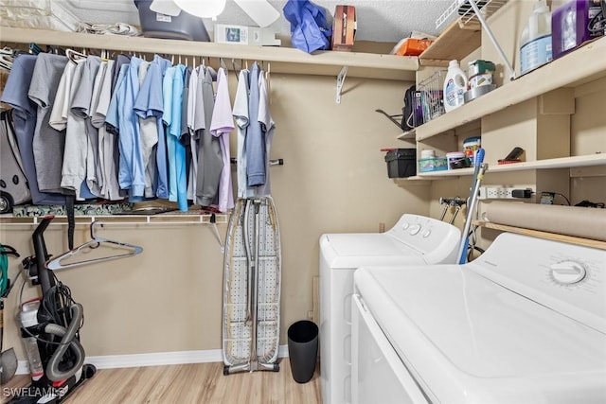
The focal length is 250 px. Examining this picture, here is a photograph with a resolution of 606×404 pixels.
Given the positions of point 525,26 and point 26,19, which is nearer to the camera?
point 525,26

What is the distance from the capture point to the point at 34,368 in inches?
62.5

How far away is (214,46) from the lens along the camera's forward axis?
1.57 meters

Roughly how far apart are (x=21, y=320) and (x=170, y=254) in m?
0.90

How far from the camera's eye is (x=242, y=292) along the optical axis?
1857 millimetres

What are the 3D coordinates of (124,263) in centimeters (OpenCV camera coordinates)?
(-132, 46, 185)

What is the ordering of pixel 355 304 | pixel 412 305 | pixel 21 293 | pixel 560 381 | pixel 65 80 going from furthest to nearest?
pixel 21 293 → pixel 65 80 → pixel 355 304 → pixel 412 305 → pixel 560 381

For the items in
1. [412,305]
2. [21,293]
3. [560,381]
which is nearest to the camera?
[560,381]

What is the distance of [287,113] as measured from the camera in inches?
76.4

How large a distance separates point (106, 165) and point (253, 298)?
124cm

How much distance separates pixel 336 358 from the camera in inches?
47.5

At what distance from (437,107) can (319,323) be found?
1.65 metres

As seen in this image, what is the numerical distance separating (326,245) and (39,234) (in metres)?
1.80

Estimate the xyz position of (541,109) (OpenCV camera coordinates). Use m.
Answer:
(0.95, -0.37, 0.99)

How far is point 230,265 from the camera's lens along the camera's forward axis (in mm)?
1854

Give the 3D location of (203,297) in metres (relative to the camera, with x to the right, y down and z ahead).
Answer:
(-0.77, 0.73, 1.91)

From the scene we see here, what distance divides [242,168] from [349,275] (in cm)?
88

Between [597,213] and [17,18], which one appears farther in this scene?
[17,18]

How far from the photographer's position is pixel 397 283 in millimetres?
839

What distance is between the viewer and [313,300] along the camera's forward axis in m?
1.97

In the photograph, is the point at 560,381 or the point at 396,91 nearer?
the point at 560,381

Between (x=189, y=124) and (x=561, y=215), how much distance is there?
167 centimetres

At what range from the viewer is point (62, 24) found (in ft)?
4.89
